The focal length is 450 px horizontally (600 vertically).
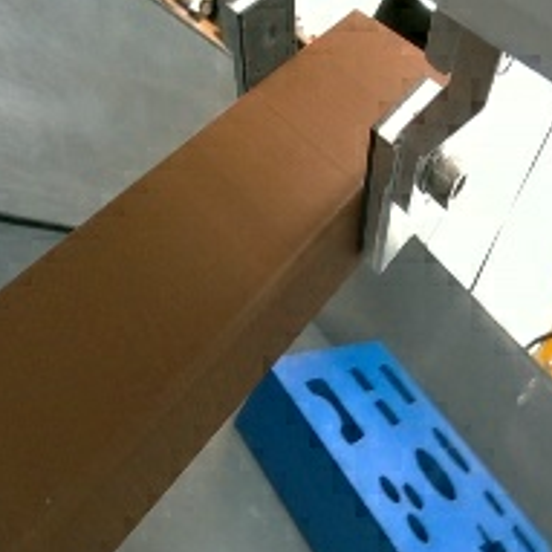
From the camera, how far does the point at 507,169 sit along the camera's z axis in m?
1.72

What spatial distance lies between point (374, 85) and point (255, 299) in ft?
0.22

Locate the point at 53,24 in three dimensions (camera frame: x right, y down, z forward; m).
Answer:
(-0.192, -0.163, 0.394)

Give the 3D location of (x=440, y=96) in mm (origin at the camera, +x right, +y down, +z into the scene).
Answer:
(39, -32, 103)

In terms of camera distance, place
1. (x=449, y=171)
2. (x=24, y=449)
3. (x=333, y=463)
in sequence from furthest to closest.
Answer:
(x=333, y=463) → (x=449, y=171) → (x=24, y=449)

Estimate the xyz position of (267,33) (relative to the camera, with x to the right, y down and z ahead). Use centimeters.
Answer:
(-0.3, -5.7, 13.9)

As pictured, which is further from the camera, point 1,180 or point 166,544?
point 1,180

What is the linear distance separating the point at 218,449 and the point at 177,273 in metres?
0.24

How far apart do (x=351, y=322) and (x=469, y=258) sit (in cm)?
144.3

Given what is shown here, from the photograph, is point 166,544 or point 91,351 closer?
point 91,351

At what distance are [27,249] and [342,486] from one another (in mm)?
265

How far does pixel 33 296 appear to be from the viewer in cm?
10.2

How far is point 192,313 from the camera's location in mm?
99

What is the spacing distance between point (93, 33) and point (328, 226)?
0.40 meters

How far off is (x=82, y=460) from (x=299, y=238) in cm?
5.8

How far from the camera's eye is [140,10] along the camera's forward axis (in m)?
0.48

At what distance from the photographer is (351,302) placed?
57.2 cm

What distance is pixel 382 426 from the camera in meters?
0.38

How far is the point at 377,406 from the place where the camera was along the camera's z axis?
0.42 m

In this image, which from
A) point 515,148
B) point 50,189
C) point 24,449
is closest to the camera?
point 24,449

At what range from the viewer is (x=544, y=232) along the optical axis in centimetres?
172.3

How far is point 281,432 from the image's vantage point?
0.33 meters

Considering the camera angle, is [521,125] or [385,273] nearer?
[385,273]
